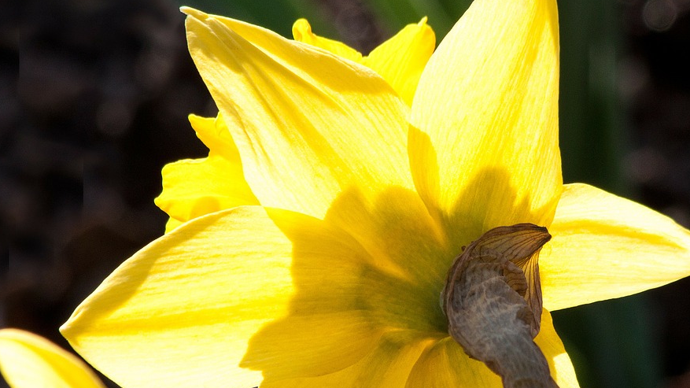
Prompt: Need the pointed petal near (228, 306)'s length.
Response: 41 mm.

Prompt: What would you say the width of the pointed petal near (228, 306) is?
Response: 24 mm.

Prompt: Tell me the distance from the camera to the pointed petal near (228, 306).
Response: 188 mm.

